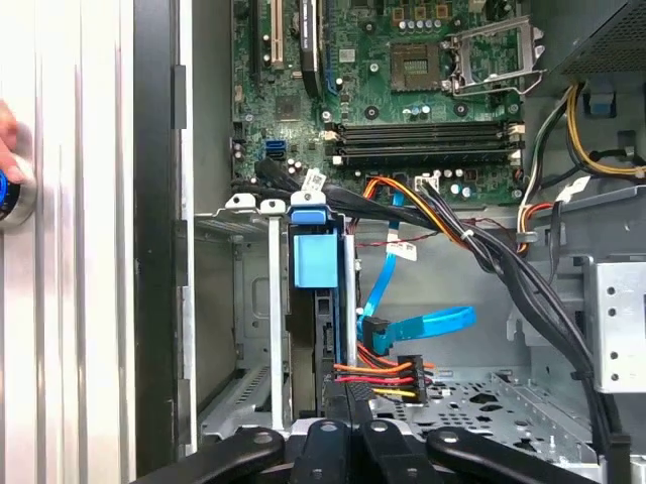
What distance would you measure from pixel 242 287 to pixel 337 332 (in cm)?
17.1

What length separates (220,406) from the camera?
24.2 centimetres

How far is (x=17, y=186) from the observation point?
0.354m

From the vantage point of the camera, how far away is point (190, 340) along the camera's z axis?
7.52 inches

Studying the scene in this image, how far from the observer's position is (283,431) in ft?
0.650

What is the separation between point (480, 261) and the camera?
28.0 cm

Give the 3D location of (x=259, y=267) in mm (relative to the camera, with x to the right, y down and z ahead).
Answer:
(-54, 19, 357)

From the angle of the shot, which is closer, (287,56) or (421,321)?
(421,321)

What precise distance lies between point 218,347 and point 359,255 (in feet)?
0.463

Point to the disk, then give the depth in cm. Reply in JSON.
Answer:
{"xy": [315, 264], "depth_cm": 19.8}

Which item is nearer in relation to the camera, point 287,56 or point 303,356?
point 303,356

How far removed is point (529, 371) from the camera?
33.9 cm

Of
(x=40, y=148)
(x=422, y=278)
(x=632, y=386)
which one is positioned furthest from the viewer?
(x=40, y=148)

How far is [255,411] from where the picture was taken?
0.771 ft

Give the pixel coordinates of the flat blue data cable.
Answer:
(424,325)

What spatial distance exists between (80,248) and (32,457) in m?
0.199

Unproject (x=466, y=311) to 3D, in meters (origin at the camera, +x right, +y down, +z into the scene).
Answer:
(0.079, 0.035, 0.216)

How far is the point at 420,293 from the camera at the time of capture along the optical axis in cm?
35.2

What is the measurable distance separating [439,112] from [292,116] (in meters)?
0.125
